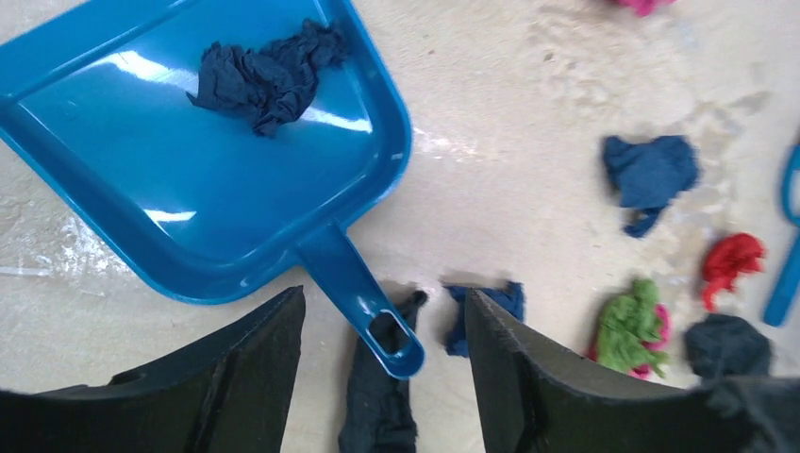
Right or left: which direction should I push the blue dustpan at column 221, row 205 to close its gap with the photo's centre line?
right
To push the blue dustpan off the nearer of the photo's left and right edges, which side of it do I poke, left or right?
right
